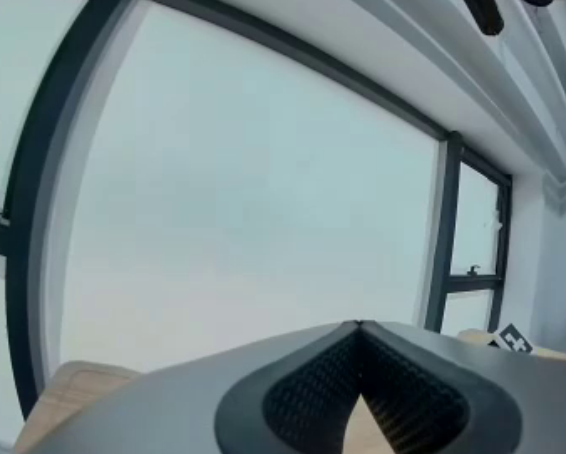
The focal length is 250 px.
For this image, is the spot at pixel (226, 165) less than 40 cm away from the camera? nope
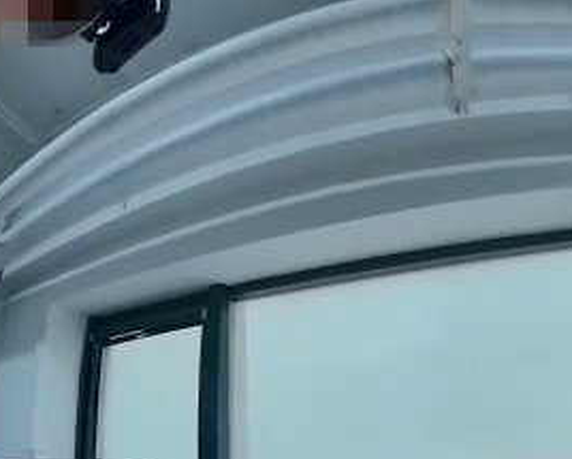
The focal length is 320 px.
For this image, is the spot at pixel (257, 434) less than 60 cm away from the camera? nope
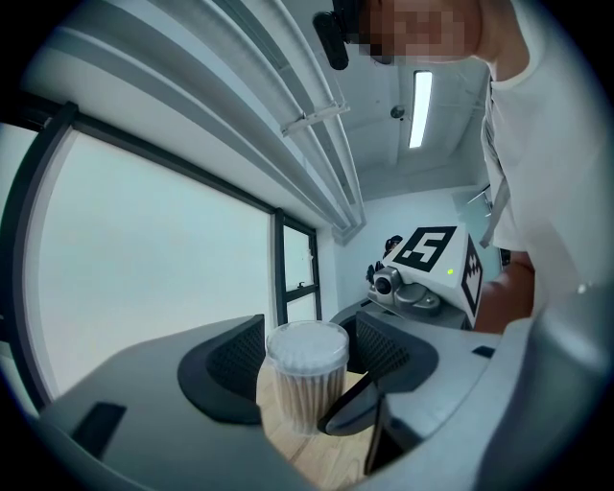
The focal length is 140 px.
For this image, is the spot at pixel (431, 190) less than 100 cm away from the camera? nope
